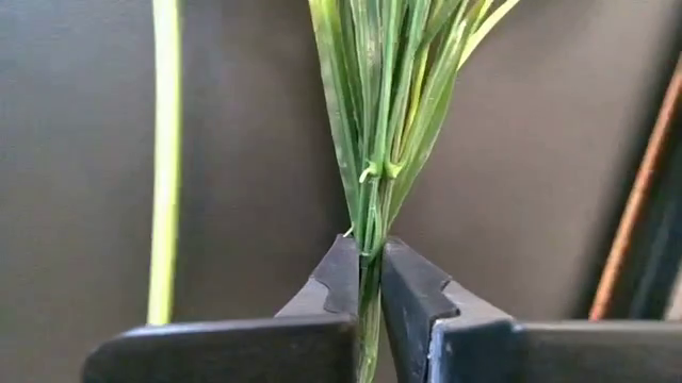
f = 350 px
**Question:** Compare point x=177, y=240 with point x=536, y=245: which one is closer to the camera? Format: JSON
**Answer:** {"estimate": "point x=177, y=240"}

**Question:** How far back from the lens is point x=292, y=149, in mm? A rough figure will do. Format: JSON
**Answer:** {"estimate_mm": 110}

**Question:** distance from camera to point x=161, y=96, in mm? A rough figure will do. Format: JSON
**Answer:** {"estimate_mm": 100}

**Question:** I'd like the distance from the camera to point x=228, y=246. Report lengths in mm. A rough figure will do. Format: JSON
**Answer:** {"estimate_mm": 109}

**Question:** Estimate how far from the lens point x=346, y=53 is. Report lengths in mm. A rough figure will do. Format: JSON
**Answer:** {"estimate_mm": 99}

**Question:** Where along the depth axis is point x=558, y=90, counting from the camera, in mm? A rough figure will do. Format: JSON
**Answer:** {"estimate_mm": 123}

